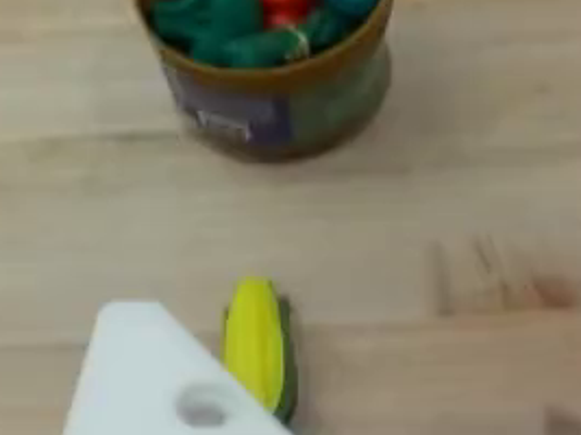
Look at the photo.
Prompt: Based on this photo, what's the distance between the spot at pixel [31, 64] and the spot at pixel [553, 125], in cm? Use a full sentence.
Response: The distance from the spot at pixel [31, 64] to the spot at pixel [553, 125] is 34.3 centimetres.

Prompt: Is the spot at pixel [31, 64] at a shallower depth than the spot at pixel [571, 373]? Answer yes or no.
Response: No

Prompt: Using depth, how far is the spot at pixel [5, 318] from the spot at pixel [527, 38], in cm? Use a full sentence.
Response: Going straight from the spot at pixel [5, 318] to the spot at pixel [527, 38] covers 36.2 centimetres.

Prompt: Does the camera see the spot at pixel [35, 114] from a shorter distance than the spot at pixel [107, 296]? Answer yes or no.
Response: No

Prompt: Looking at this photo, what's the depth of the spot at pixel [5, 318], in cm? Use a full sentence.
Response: The z-distance from the camera to the spot at pixel [5, 318] is 45.0 centimetres.

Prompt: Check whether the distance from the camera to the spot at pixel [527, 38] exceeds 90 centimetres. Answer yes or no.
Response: No

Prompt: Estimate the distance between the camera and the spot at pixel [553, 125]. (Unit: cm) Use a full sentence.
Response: From the viewpoint of this photo, the spot at pixel [553, 125] is 47.3 centimetres away.

